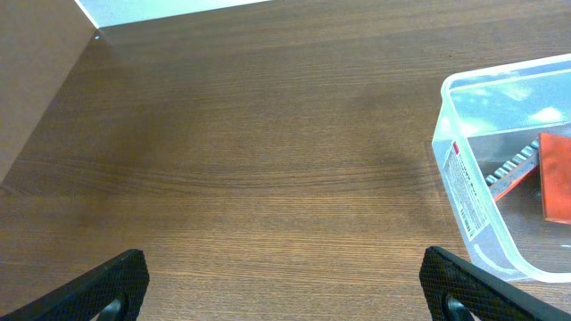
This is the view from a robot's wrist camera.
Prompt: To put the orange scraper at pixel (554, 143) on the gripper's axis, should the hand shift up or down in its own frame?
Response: Down.

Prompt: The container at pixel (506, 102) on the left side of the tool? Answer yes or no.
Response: No.

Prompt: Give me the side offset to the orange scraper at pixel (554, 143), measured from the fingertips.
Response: 27.6 cm to the right.

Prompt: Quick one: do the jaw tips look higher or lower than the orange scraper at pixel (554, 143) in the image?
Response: Lower.

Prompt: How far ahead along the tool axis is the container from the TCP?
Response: ~22.4 cm.

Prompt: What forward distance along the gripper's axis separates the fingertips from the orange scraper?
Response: ~20.3 cm.

